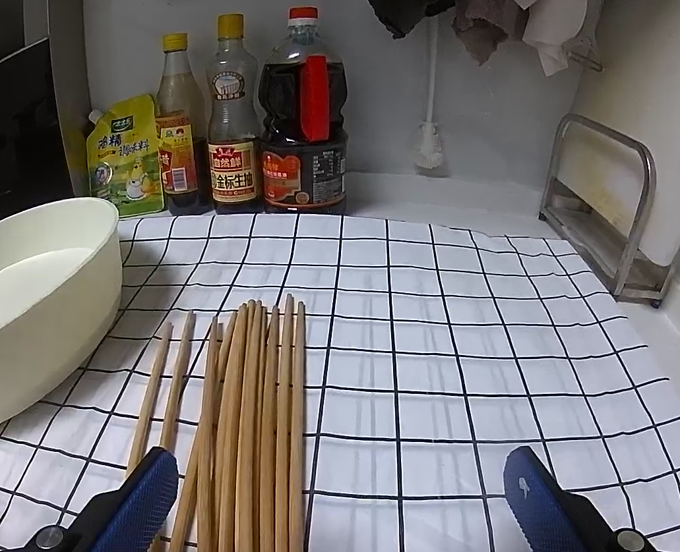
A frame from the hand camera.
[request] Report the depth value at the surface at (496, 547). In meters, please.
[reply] 0.159 m
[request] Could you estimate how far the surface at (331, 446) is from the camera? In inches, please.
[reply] 8.6 in
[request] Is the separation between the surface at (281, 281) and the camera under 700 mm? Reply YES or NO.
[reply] YES
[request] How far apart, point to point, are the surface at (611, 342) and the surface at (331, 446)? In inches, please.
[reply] 9.8 in
